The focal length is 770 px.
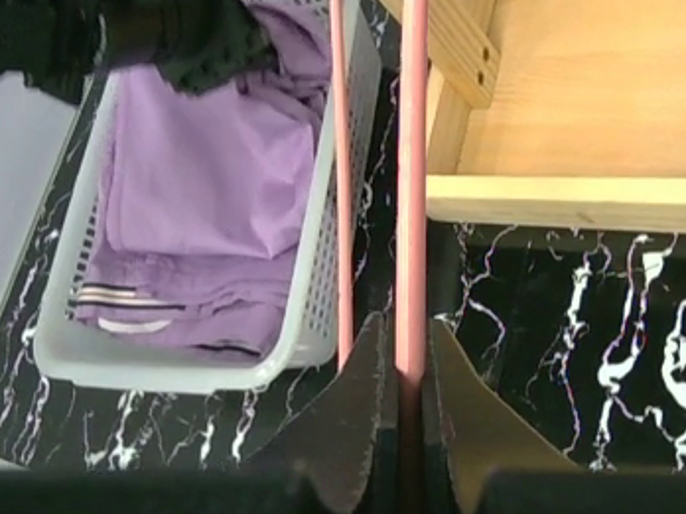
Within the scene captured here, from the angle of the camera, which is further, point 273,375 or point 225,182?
point 225,182

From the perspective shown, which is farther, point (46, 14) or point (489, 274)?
point (489, 274)

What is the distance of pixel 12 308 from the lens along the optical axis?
86.4 cm

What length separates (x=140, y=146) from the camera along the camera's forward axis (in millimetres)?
662

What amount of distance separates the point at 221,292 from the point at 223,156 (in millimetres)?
114

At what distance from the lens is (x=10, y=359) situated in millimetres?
834

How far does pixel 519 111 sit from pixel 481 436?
0.521m

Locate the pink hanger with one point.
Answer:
(414, 144)

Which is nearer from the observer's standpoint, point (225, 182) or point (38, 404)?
point (225, 182)

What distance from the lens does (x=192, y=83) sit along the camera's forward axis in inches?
20.90

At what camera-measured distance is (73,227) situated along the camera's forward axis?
0.676 metres

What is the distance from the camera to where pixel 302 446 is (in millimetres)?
85

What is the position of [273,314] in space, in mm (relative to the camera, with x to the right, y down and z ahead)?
(-51, 42, 586)

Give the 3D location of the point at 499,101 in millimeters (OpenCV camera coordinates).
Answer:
(123, -121, 590)

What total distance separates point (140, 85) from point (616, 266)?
0.415 meters

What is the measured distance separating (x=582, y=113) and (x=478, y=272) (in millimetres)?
139

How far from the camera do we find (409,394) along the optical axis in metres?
0.103

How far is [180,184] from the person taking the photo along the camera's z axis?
64.2cm
